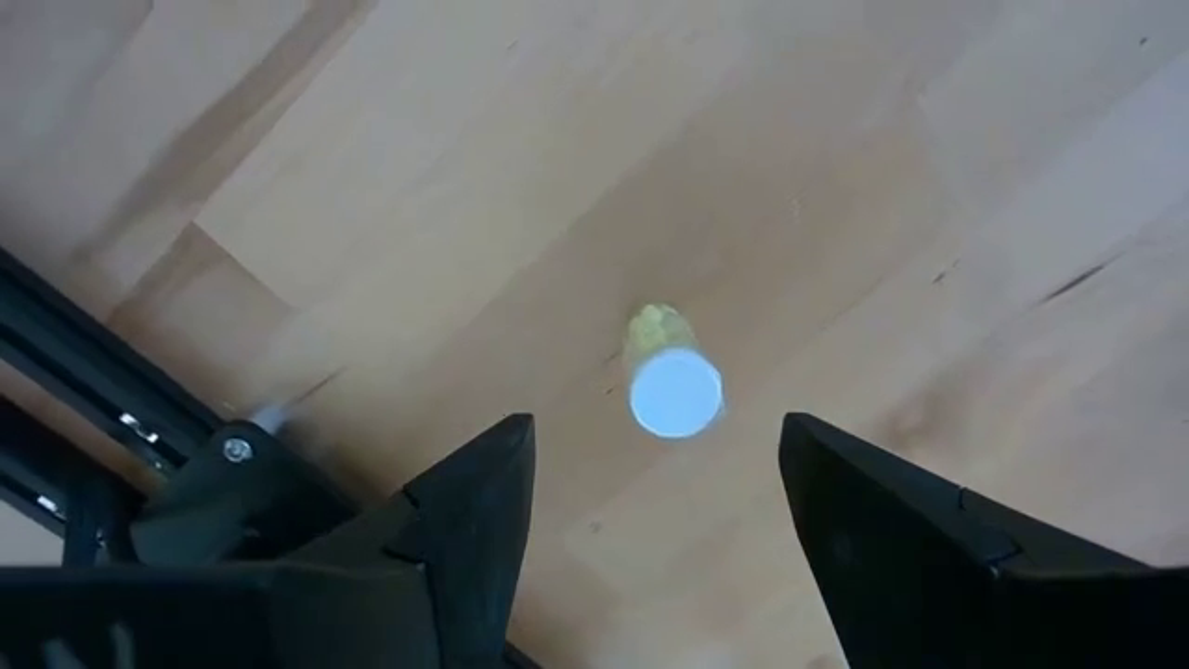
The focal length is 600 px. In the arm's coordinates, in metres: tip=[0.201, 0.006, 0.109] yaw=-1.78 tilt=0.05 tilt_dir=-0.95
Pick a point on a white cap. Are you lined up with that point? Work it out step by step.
White cap: at (675, 398)
Where the gripper would land: (616, 288)
Gap right in the image ≈ 0.014 m
Gap up in the image ≈ -0.019 m
Image right, in the arm's axes = (cos(yaw), sin(yaw)) = (cos(-1.78), sin(-1.78)) = (-0.208, -0.978)
Image up, in the arm's axes = (-sin(yaw), cos(yaw)) = (0.978, -0.208)
Move = gap right × image right + gap up × image up = 0.014 × (-0.208, -0.978) + (-0.019) × (0.978, -0.208) = (-0.021, -0.010) m
Goal = tip + move = (0.201, 0.006) + (-0.021, -0.010) = (0.180, -0.004) m
Distance to move = √((-0.021)² + (-0.010)²) = 0.023 m
Lined up (within 0.02 m)? 0.023 ≥ 0.02, so no
